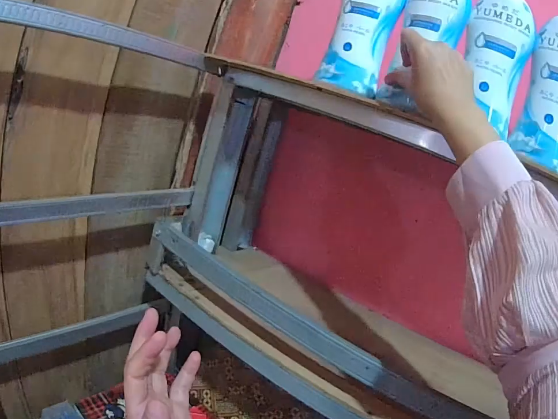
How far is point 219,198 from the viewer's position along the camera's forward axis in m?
0.696

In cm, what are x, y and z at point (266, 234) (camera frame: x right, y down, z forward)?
(-3.1, 6.0, 83.8)

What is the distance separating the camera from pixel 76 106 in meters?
0.477

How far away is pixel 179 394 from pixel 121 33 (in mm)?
439

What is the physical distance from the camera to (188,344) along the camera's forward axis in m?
0.784

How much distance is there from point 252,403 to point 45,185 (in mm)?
585

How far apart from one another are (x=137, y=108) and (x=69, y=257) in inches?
11.86

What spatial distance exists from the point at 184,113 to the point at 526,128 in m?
0.600

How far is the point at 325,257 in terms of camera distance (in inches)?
29.45

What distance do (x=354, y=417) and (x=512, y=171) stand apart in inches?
13.48

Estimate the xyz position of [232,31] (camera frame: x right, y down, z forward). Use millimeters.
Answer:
(-99, -364, 657)

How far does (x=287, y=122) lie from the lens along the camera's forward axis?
764 millimetres

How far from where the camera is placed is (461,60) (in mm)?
310

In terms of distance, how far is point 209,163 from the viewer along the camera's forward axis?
63.0cm

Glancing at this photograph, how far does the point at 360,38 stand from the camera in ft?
1.367

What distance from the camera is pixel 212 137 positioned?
62.3cm

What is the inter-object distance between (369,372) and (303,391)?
0.349ft

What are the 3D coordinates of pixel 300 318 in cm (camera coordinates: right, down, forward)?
(2.6, 13.2, 41.6)
